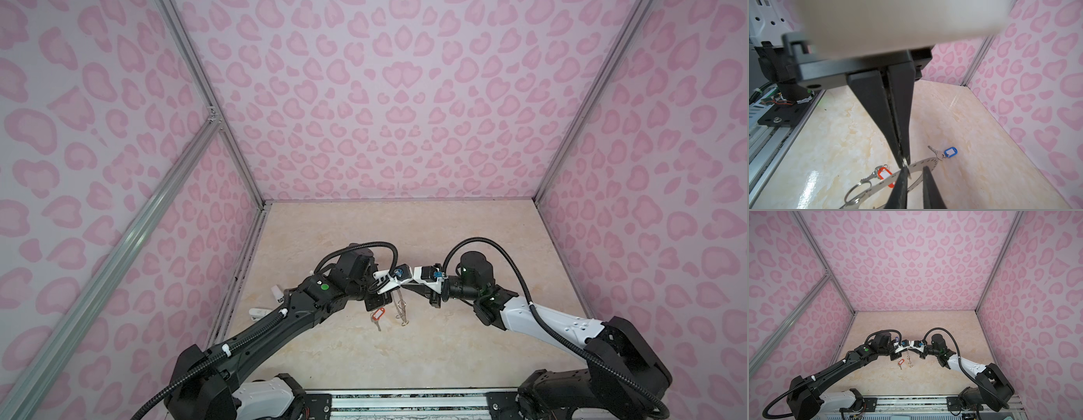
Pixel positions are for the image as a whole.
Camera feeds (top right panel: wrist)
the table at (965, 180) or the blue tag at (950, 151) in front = The table.
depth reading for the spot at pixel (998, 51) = 60.4 centimetres.
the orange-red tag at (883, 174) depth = 26.2 centimetres.
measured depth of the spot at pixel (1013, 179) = 33.9 centimetres.
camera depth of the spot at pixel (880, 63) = 7.8 centimetres.
